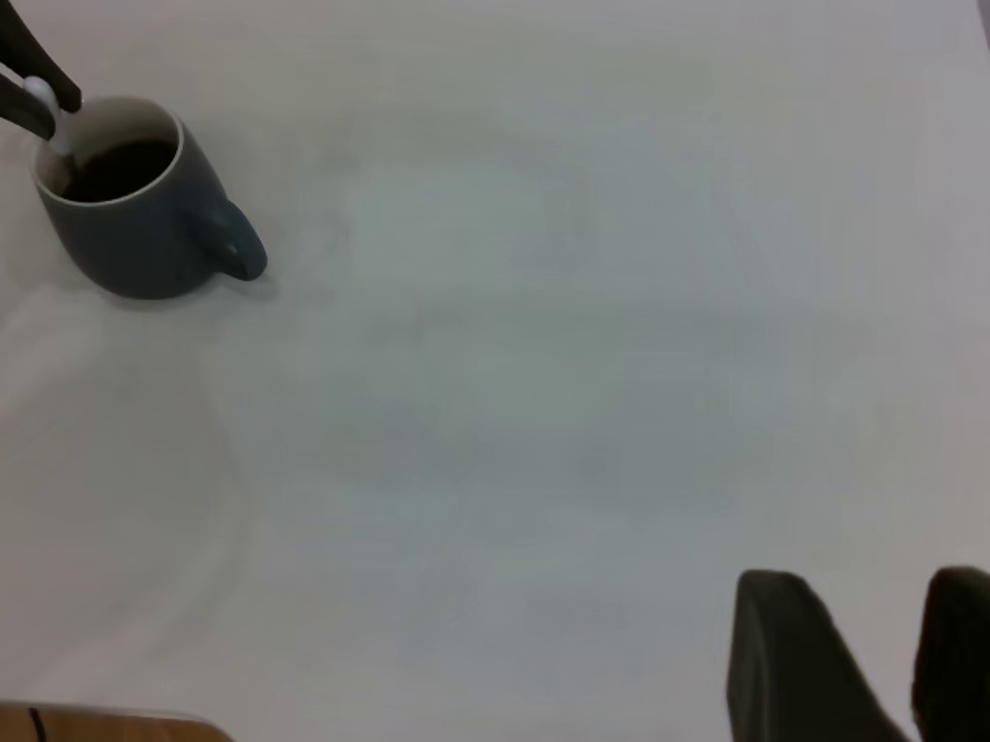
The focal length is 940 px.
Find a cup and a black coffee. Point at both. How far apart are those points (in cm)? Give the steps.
Cup: pixel (149, 243), depth ≈ 57.1 cm
Black coffee: pixel (121, 170), depth ≈ 60.0 cm
Offset across the image ≈ 5.7 cm
Depth offset = 60.0 − 57.1 = 2.9 cm
Distance = √(offset across the image² + depth offset²) = √(5.7² + 2.9²) = 6.4 cm
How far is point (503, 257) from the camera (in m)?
0.65
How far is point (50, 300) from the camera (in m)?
0.63
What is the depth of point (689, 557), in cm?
55.2
